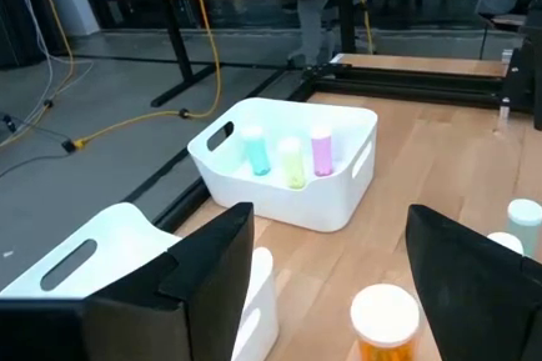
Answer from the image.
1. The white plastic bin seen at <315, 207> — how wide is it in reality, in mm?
roughly 212 millimetres
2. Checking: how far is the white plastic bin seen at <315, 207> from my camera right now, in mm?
422 millimetres or so.
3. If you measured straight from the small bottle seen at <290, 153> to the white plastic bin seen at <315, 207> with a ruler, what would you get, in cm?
Somewhere around 8.4 centimetres.
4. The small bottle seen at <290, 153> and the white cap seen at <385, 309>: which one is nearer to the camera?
The white cap is in front.
